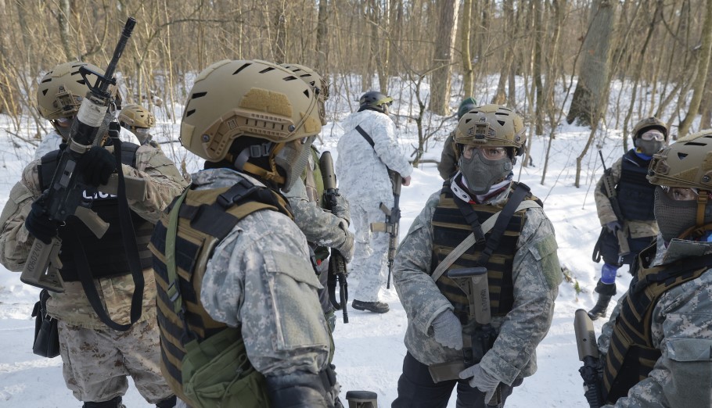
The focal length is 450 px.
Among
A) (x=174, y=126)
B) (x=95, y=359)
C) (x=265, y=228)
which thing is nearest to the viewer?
(x=265, y=228)

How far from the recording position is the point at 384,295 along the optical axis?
5062mm

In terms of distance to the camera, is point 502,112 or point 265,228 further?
point 502,112

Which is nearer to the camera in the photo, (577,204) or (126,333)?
(126,333)

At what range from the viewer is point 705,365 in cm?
135

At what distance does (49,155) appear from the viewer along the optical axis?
2311mm

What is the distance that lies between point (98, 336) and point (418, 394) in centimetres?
175

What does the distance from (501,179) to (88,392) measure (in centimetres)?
246

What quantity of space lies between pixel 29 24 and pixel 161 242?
1076cm

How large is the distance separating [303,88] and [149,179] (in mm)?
1238

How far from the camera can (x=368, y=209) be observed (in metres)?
4.83

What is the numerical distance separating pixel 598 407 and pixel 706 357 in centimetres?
65

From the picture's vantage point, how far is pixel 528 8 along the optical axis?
34.3 feet

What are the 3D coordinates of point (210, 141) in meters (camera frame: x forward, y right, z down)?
(1.46, -0.47, -0.20)

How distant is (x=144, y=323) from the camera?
250cm

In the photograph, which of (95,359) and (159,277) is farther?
(95,359)

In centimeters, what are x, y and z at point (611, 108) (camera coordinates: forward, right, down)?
(1411, 795, -298)

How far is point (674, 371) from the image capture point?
1.40 metres

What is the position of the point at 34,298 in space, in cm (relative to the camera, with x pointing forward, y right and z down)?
(482, -341, 100)

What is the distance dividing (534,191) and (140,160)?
272 inches

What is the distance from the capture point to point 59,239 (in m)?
2.14

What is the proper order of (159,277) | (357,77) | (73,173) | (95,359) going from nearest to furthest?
1. (159,277)
2. (73,173)
3. (95,359)
4. (357,77)

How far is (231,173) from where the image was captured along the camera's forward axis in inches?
56.2
